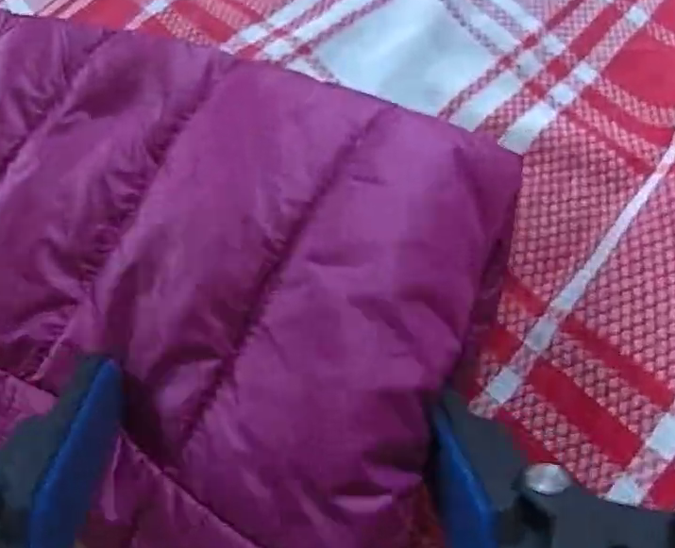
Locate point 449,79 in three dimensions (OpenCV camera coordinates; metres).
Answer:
(0.032, -0.053, 0.152)

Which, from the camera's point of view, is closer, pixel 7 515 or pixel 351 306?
pixel 7 515

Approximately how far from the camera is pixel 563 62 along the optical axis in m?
0.150

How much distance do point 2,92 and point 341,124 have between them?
0.101m

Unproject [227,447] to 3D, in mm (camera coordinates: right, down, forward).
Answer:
(-19, 32, 100)

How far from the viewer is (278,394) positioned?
102 mm

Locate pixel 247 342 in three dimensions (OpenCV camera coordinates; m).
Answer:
(-0.017, 0.013, 0.107)

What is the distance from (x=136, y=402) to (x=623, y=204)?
117mm

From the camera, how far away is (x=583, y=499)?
7.5 cm

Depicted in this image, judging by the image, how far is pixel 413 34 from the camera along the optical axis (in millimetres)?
162

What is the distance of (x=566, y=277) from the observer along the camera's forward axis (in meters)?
0.122

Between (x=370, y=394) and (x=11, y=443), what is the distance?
0.061 meters

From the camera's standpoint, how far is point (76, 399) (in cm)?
9.3

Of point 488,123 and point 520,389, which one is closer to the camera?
point 520,389

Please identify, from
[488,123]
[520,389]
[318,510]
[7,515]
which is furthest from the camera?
[488,123]

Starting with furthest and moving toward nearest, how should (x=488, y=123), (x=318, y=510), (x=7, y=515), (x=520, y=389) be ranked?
1. (x=488, y=123)
2. (x=520, y=389)
3. (x=318, y=510)
4. (x=7, y=515)

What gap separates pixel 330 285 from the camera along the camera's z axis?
0.349ft

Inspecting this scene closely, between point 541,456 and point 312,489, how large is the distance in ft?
0.151

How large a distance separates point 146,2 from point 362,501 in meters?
0.183

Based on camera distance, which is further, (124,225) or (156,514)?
(124,225)

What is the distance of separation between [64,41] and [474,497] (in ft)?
0.517

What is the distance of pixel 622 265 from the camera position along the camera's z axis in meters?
0.120

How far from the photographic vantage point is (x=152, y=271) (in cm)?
11.5
